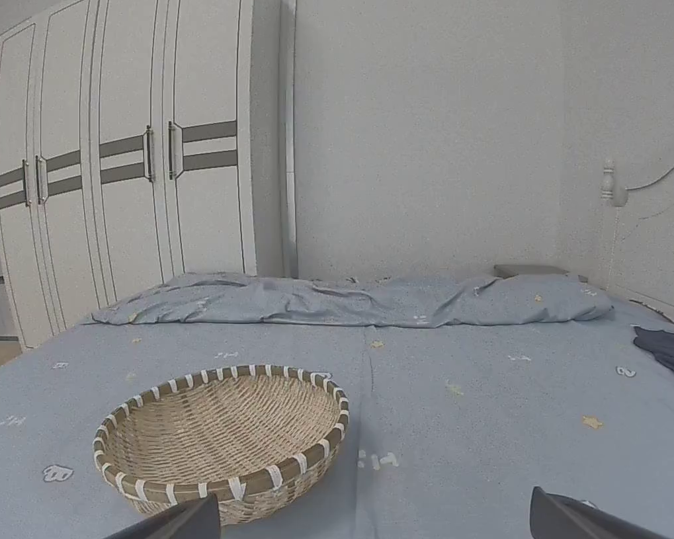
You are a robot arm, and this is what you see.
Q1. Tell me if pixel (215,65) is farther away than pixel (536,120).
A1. No.

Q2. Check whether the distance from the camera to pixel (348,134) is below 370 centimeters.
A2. Yes.

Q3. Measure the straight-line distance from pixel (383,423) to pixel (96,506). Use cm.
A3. 37 centimeters.

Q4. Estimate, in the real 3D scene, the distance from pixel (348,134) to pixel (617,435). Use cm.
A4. 180 centimeters.

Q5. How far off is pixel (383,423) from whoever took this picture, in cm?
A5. 43 centimeters.

